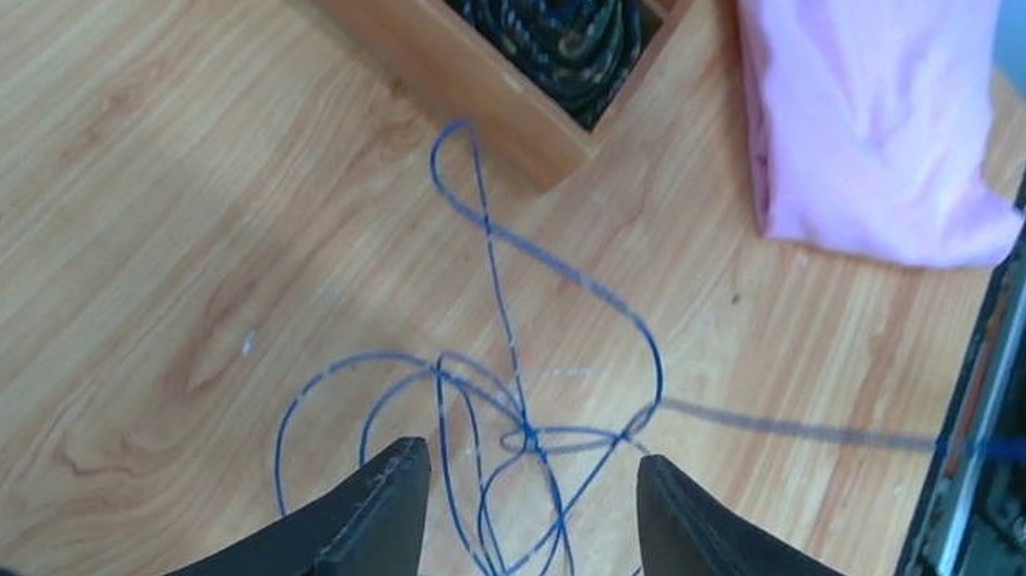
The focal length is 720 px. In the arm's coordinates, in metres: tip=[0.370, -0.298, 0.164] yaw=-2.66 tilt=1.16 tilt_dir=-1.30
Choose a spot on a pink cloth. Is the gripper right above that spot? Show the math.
Pink cloth: pixel (866, 35)
Going straight down, the gripper lands at: (367, 499)
Gap right in the image ≈ 0.274 m
Gap up in the image ≈ 0.288 m
Image right, in the arm's axes = (cos(yaw), sin(yaw)) = (cos(-2.66), sin(-2.66)) = (-0.886, -0.463)
Image up, in the arm's axes = (-sin(yaw), cos(yaw)) = (0.463, -0.886)
Move = gap right × image right + gap up × image up = 0.274 × (-0.886, -0.463) + 0.288 × (0.463, -0.886) = (-0.109, -0.382) m
New position = tip + move = (0.370, -0.298) + (-0.109, -0.382) = (0.261, -0.680) m
Length of the move = √((-0.109)² + (-0.382)²) = 0.397 m
Lined up (within 0.02 m)? 0.397 ≥ 0.02, so no
